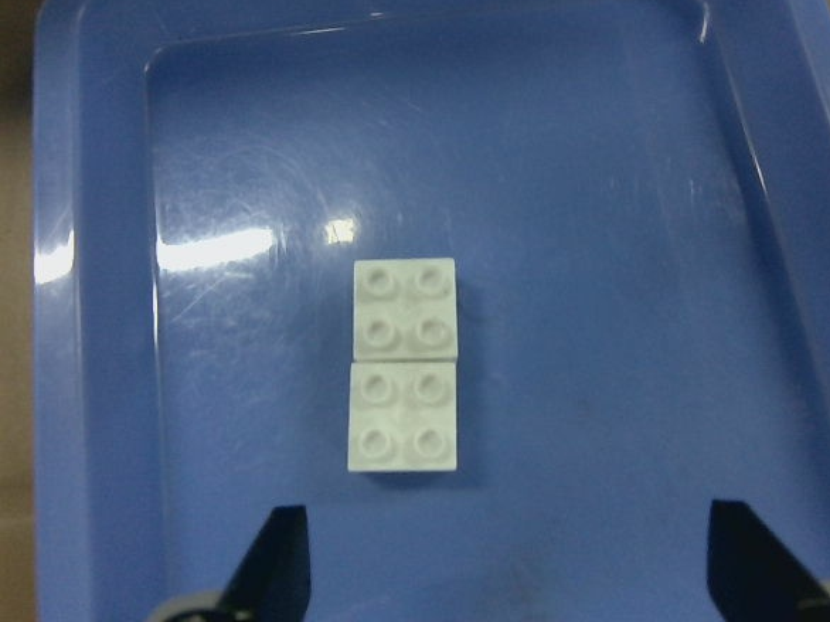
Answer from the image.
Out of the tray near 621,126 and the white block near 401,401, the TCP is closer to the white block.
